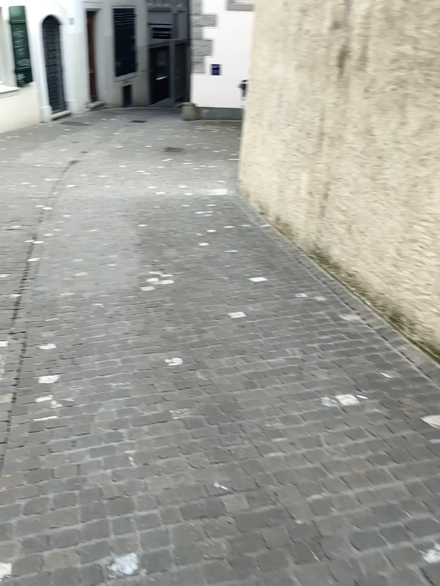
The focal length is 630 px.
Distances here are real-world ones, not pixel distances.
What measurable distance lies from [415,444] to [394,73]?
97.7 inches

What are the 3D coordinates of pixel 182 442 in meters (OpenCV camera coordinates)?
(-0.17, 0.67, 2.79)

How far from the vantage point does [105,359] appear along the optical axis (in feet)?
12.2

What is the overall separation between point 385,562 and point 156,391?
5.25ft

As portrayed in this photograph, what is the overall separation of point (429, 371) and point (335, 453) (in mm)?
1065

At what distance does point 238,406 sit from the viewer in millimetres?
3095

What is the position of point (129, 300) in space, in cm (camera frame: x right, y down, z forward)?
(-68, 6, 469)

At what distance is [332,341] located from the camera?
3.86m

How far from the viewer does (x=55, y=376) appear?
3.50 metres

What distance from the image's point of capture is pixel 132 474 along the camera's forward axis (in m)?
2.55

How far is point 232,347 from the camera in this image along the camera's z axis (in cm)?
382

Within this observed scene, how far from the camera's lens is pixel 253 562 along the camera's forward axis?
203 cm

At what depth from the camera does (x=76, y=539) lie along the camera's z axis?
7.13 feet

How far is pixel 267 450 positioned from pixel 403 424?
675 millimetres

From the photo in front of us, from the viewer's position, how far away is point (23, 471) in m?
2.60

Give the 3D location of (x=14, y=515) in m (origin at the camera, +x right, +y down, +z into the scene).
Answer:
(-0.76, 0.83, 2.32)

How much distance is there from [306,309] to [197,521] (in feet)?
7.88
